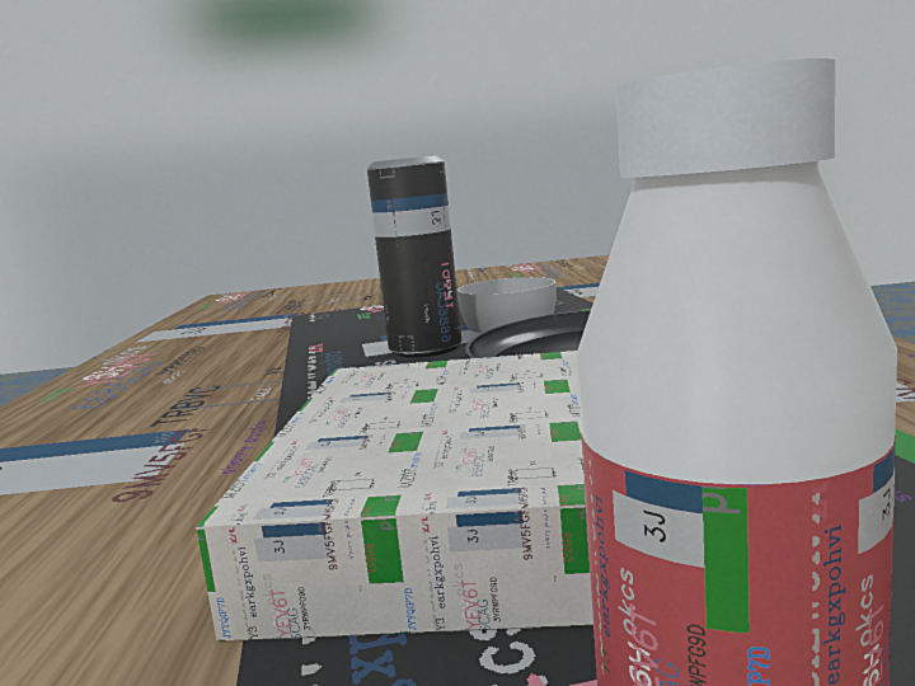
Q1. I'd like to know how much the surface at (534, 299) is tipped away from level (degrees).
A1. ~87°

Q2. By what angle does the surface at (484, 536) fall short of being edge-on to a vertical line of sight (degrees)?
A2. ~0°

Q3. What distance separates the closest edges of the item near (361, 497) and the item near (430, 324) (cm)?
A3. ~16 cm

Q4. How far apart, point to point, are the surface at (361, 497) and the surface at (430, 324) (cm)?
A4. ~31 cm

